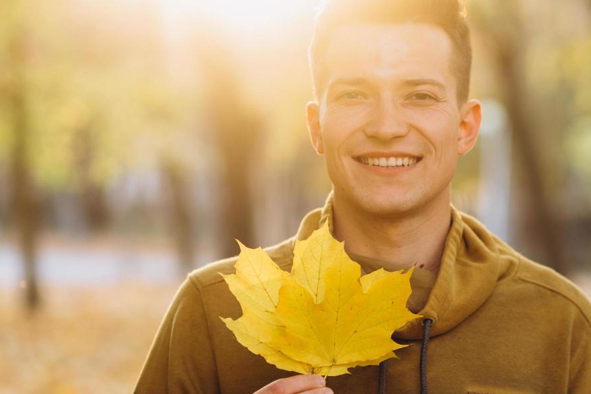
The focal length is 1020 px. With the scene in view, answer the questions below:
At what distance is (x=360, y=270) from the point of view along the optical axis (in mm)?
1922

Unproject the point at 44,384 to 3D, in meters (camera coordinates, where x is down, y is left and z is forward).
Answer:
(1.92, 2.56, 10.46)

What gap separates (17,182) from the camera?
49.6 feet

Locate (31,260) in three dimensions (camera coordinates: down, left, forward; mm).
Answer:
(942, 3926, 15323)

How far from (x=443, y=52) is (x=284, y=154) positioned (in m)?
24.4

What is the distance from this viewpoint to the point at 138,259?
32321 mm

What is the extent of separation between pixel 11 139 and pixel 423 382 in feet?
46.1

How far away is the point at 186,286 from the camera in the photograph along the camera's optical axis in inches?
91.0

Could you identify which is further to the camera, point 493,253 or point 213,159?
point 213,159

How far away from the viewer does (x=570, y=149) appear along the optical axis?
114 ft

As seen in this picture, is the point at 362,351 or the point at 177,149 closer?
the point at 362,351

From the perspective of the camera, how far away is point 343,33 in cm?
226

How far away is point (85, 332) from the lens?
13952mm

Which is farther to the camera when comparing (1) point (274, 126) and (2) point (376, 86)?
(1) point (274, 126)

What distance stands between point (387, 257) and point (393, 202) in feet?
0.53

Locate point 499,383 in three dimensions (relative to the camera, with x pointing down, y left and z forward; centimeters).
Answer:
(41, -44, 218)

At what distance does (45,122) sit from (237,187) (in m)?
3.06

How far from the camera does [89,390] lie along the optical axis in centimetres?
1025

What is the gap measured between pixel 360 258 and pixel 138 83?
1464 centimetres

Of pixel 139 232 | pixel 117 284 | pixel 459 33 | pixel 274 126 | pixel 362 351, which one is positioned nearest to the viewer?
pixel 362 351

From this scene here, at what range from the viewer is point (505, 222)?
2539 cm

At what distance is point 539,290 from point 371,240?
40 cm

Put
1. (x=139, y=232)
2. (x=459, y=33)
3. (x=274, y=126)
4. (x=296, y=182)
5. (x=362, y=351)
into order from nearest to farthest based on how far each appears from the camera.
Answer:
(x=362, y=351)
(x=459, y=33)
(x=274, y=126)
(x=296, y=182)
(x=139, y=232)
